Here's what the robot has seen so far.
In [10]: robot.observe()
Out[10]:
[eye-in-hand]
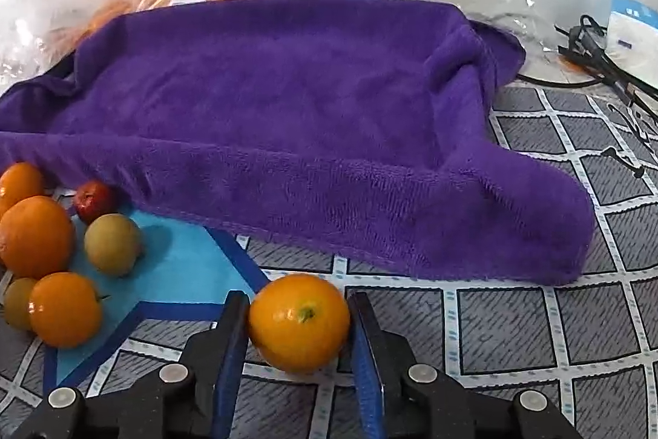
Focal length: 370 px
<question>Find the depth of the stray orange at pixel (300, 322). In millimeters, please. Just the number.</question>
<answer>100</answer>
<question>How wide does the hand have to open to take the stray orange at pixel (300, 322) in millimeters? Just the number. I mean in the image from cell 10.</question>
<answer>30</answer>
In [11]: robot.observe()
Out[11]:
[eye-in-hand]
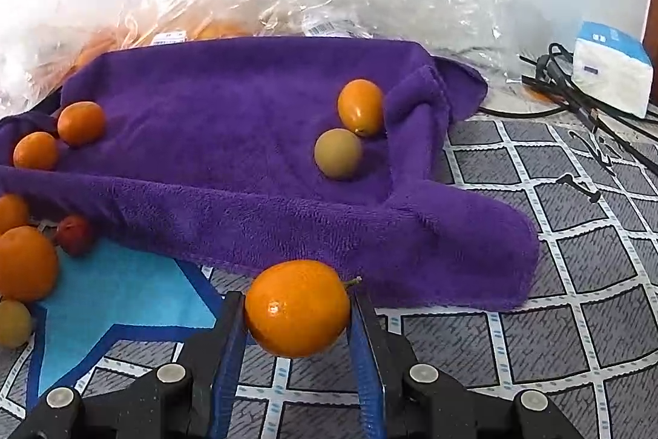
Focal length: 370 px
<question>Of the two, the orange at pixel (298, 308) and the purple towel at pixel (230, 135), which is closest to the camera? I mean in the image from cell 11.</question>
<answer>orange</answer>
